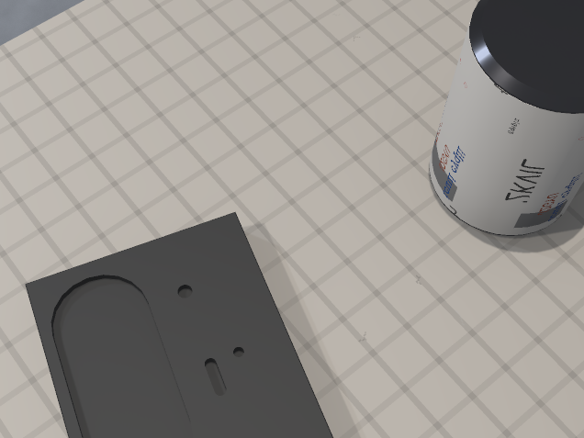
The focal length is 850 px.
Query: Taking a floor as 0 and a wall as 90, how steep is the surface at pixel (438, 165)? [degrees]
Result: Approximately 90°
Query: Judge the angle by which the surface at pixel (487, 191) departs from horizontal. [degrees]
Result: Approximately 90°
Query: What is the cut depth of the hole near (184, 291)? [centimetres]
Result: Approximately 0.4 cm
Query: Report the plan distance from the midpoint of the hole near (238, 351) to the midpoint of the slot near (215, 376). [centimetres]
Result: Approximately 1.5 cm
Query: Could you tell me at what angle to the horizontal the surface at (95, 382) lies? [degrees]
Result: Approximately 0°
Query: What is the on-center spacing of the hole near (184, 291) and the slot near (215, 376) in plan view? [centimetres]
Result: Approximately 4.3 cm
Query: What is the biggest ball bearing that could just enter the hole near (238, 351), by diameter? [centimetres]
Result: Approximately 0.5 cm
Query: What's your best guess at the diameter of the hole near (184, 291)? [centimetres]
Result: Approximately 0.7 cm
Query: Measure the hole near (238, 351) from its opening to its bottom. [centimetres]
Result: Approximately 0.4 cm
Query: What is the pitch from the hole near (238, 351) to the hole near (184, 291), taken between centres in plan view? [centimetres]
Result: Approximately 3.8 cm
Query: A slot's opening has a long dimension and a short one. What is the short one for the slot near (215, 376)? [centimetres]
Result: Approximately 0.5 cm
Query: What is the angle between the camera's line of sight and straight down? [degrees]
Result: Approximately 29°
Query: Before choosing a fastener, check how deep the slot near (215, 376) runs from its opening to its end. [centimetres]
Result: Approximately 0.5 cm
